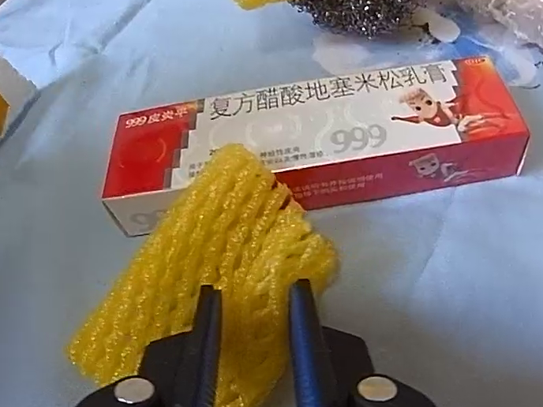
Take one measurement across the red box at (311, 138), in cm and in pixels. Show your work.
True size ≈ 4.2 cm
Edges: (302, 81), (322, 207)
Apparent size = sqrt((322 - 302)^2 + (207 - 81)^2) = 128 px
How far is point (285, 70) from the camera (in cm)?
20.4
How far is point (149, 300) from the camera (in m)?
0.123
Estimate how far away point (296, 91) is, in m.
0.160
